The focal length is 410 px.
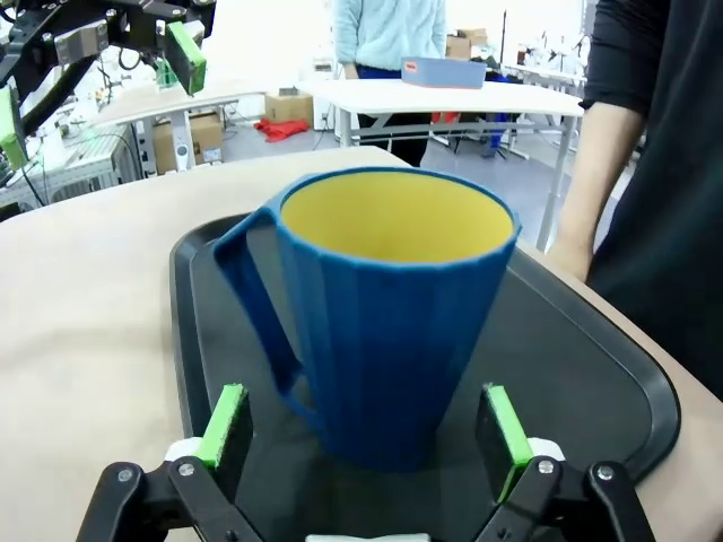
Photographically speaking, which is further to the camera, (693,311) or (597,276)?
(597,276)

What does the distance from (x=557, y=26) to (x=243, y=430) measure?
5.16 meters

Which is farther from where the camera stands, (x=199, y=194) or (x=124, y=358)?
(x=199, y=194)

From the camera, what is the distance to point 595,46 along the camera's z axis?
31.9 cm

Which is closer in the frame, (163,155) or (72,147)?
(72,147)

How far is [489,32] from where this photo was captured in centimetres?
347.7

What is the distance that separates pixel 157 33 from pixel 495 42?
14.005 feet

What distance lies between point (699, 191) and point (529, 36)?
459.5 centimetres

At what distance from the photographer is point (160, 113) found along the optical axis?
1109 mm

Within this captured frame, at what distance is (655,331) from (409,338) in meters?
0.28

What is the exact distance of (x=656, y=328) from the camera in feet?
0.88

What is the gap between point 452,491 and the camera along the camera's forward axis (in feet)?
0.54

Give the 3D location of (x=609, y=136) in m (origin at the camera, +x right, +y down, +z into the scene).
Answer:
(0.248, -0.147, 0.339)

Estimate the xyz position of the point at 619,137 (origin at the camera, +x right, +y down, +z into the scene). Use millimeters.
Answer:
(259, -145, 334)

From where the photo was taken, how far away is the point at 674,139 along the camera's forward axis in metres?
0.24

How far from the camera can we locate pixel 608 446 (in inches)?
6.97

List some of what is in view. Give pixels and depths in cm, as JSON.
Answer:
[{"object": "mug", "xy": [384, 322], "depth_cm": 10.9}]

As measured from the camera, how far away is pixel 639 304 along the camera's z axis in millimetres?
287
